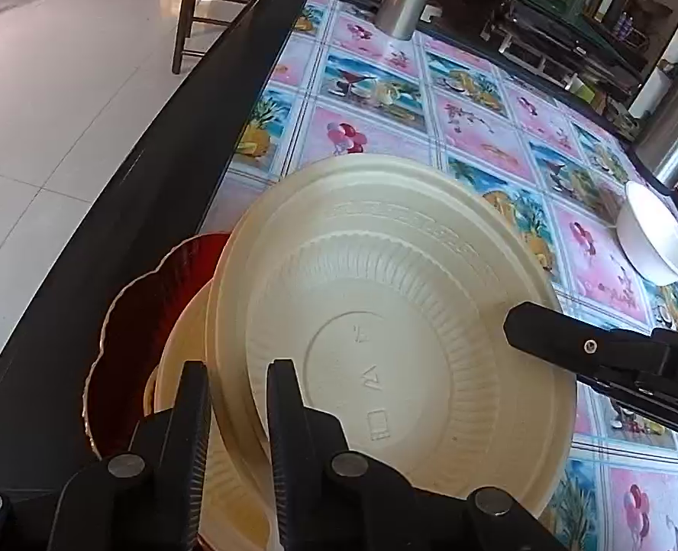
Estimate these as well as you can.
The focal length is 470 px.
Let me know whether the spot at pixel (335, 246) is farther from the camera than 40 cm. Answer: nope
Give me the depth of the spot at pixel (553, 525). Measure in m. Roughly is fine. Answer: 0.26 m
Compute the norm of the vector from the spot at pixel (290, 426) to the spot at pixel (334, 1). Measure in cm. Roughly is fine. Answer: 75 cm
